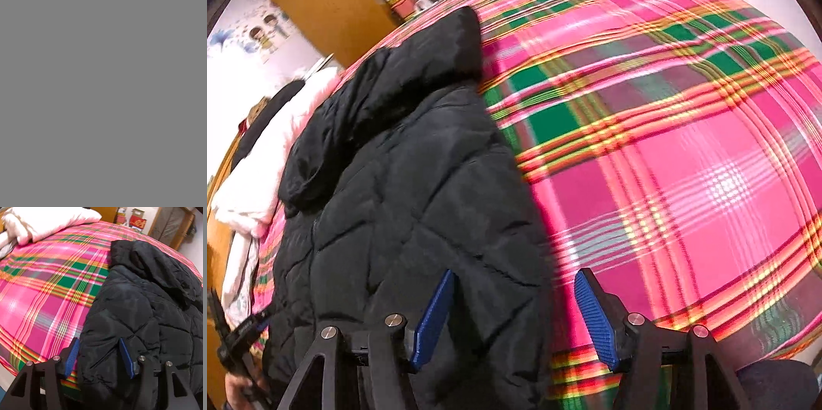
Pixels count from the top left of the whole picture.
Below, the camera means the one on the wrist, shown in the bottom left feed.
**Please tell me the depth of the surface at (132,327) as seen from the camera.
A) 6.7 cm B) 55.5 cm C) 27.5 cm D) 13.6 cm**
D) 13.6 cm

**Which has more distance from the camera: the surface at (99,245) or the hood at (162,269)?
A) the hood at (162,269) B) the surface at (99,245)**
B) the surface at (99,245)

**If I'm looking through this camera, how far away is the plaid bedspread at (37,300)?
A) 67.7 cm B) 16.7 cm C) 33.6 cm D) 136.5 cm**
B) 16.7 cm

**How far away from the viewer does the surface at (95,324) sit?
A) 129.3 cm B) 13.0 cm C) 27.9 cm D) 60.0 cm**
B) 13.0 cm

**When you look at this picture and think about how far things are from the camera, which would you say is nearer, the black quilted jacket at (147,308) or the surface at (94,383)?
A) the black quilted jacket at (147,308) B) the surface at (94,383)**
B) the surface at (94,383)

**does the surface at (82,307) exceed 13 cm in distance from the camera
A) No B) Yes**
B) Yes

**Please compare the surface at (49,284) and the surface at (26,326) and say which is nearer to the camera.
A) the surface at (26,326) B) the surface at (49,284)**
A) the surface at (26,326)

**Calculate the distance from the black quilted jacket at (147,308) to the plaid bedspread at (37,300).
A) 21.3 cm B) 13.9 cm**
A) 21.3 cm

